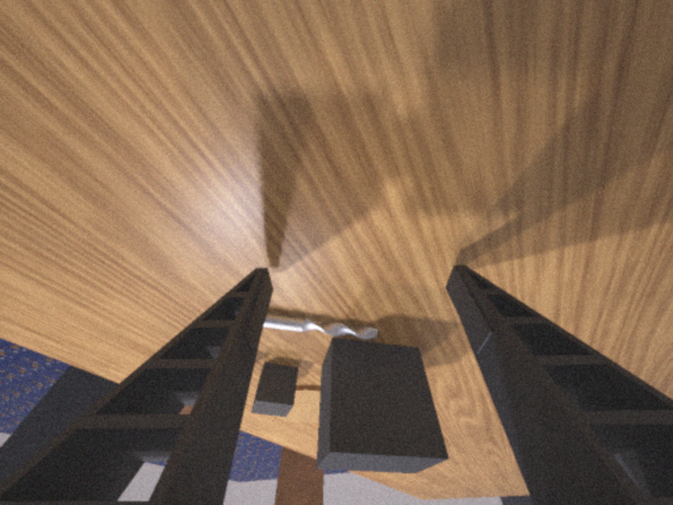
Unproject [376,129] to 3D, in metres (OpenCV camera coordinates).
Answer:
(0.013, -0.040, 0.080)

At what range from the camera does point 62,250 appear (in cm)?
11.4

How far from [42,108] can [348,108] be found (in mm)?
97

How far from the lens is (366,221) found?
0.103m

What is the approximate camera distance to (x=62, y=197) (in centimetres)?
9.7

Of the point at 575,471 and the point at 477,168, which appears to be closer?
the point at 575,471

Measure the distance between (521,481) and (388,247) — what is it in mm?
752

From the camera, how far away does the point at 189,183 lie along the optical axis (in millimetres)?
92

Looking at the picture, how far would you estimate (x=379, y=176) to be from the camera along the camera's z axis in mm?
90

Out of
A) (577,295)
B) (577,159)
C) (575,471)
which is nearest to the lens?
(575,471)

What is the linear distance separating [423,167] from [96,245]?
14.7 centimetres

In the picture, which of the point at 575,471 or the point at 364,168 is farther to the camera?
the point at 364,168

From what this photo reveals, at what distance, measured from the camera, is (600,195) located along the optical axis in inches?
3.72

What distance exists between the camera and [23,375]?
1.661m

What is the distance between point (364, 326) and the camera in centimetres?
15.1

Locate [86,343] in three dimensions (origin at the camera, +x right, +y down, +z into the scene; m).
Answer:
(-0.173, 0.063, 0.168)

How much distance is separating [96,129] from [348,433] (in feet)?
0.534

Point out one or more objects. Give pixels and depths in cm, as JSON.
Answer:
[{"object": "cube", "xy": [275, 389], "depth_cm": 17.2}, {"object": "block", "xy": [376, 410], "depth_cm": 13.3}]
